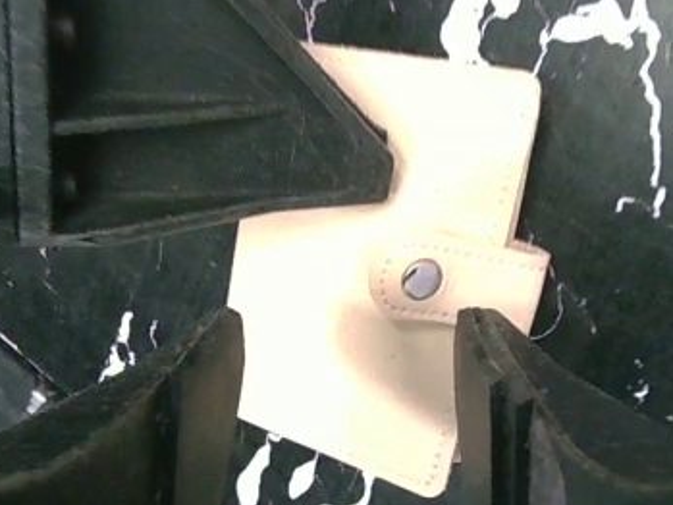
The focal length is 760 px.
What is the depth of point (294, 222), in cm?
20.0
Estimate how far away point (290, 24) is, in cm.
21.4
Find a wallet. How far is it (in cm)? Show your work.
Position in the image: (346, 295)
Endpoints: (316, 450), (467, 66)
Size in pixels = √((467 − 316)² + (450 − 66)²) = 413 px
Physical size ≈ 10.6 cm
Depth = focal length × physical size ÷ size in pixels = 760 × 10.6 ÷ 413 = 19.5 cm
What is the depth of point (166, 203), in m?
0.155
